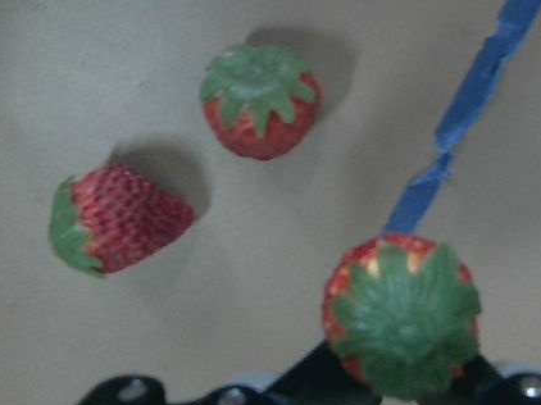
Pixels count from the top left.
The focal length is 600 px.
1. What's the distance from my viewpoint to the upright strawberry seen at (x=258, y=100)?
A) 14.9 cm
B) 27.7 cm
A
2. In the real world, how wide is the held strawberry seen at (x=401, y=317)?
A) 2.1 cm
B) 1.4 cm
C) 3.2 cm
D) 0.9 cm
C
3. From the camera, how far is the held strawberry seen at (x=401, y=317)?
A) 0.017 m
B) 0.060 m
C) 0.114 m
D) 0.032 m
C
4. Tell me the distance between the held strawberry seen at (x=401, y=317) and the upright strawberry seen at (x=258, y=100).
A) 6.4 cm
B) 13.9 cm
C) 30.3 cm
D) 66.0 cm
A
